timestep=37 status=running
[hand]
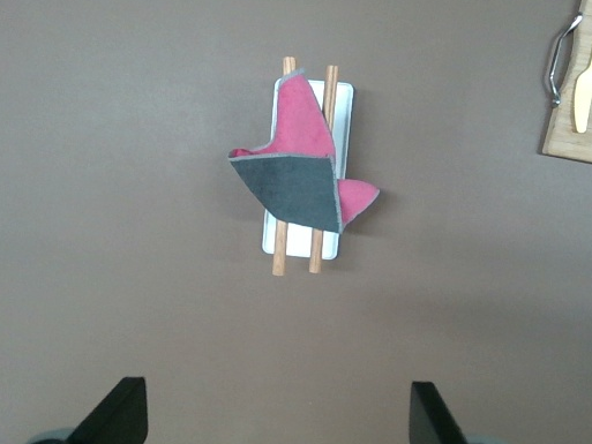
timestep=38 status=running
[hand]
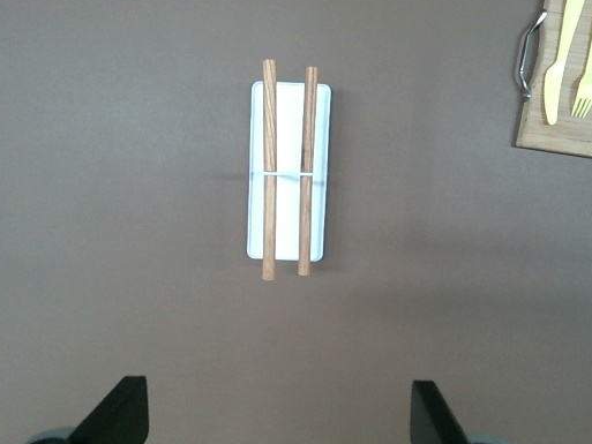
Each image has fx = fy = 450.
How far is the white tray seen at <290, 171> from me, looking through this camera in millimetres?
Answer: 556
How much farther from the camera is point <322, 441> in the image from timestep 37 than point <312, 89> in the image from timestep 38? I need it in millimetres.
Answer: 160
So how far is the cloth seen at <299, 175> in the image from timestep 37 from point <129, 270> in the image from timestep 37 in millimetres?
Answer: 328
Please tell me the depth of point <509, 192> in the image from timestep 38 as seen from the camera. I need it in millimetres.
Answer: 621
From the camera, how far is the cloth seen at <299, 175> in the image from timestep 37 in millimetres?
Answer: 497
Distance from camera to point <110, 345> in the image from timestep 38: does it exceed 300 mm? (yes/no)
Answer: Yes.
